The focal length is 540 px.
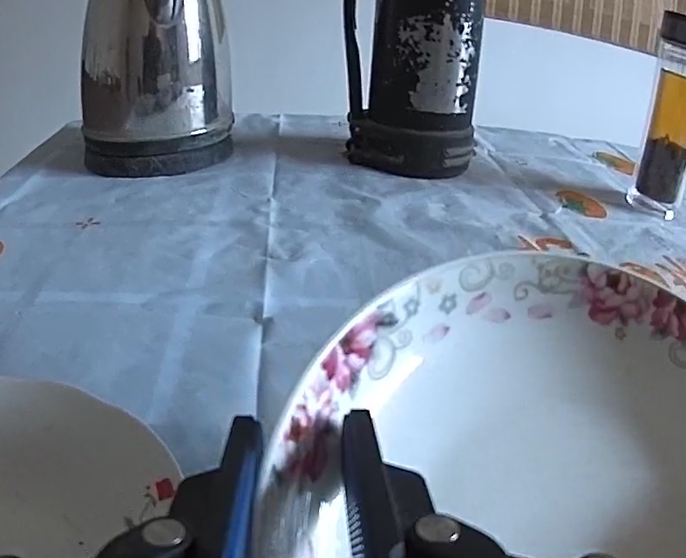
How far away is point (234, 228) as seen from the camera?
0.389 metres

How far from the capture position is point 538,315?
6.56 inches

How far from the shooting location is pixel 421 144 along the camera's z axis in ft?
1.634

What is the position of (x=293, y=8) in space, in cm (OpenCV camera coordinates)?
(-15.0, -88.9, 158.6)

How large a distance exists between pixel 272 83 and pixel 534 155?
128.6cm

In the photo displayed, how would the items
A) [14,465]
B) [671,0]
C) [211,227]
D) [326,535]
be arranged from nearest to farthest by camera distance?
[326,535], [14,465], [211,227], [671,0]

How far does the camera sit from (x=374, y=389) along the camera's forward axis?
14.1 cm

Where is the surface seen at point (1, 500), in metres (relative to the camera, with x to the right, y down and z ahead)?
(-0.135, 0.088, 0.168)

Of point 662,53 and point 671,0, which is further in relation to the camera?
point 671,0

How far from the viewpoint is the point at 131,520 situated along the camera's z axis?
0.161 m

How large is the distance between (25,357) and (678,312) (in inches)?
11.84

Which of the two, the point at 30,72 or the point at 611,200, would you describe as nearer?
the point at 611,200

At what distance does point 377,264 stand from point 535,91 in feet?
5.645

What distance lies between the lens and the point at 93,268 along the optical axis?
0.328 meters

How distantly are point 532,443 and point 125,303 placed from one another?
24.0cm

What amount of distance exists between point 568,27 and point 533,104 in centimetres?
32.9

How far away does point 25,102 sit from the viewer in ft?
5.456

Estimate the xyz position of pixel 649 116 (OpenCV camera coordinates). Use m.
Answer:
(0.335, -0.176, 0.490)

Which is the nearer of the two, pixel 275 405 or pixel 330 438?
pixel 330 438

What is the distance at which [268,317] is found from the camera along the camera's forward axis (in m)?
0.298

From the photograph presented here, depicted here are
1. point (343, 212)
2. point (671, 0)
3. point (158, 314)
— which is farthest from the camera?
point (671, 0)

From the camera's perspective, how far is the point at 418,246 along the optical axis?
15.21 inches

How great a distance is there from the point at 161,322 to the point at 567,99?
191.4 centimetres
